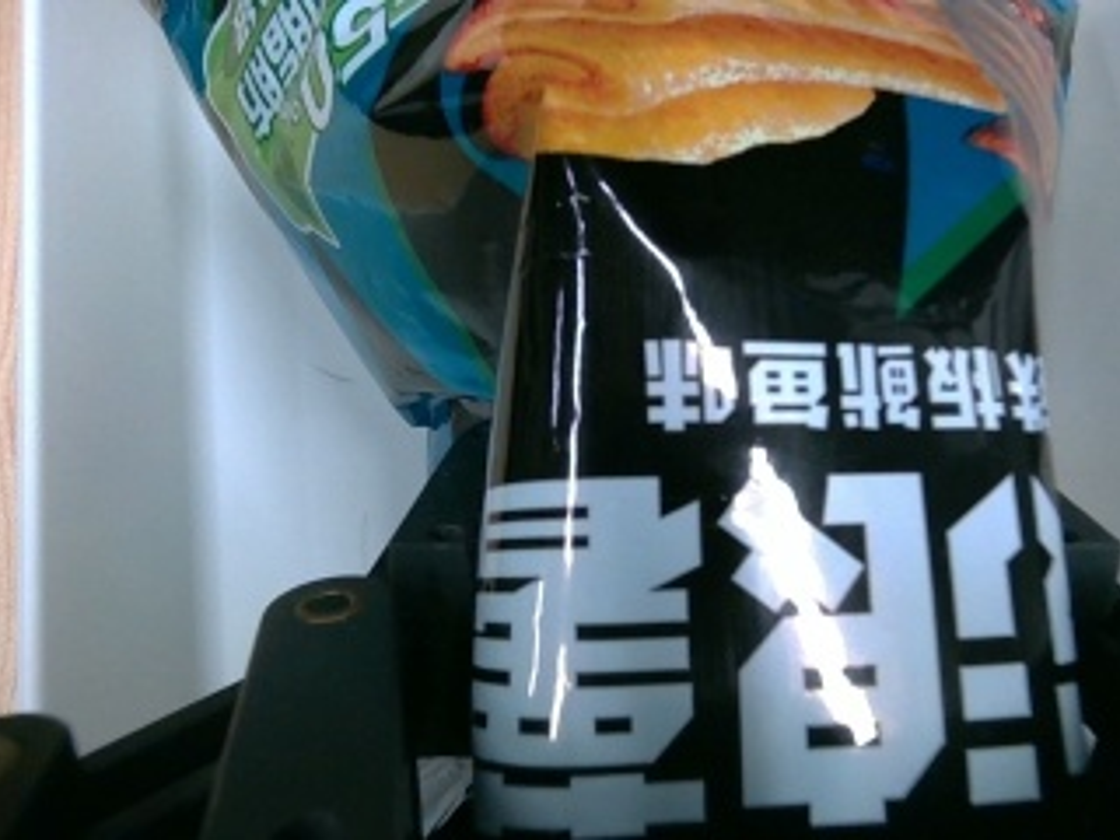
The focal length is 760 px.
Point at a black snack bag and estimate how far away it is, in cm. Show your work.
Position in the image: (778, 628)
Edges: (495, 465), (1037, 465)
Size in pixels = 1037 - 495 = 542 px
True size: about 4.6 cm
Depth = focal length * true size / size in pixels = 760 * 4.6 / 542 = 6.5 cm
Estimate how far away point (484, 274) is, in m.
0.080
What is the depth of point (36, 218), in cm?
12.9
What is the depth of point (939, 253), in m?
0.065
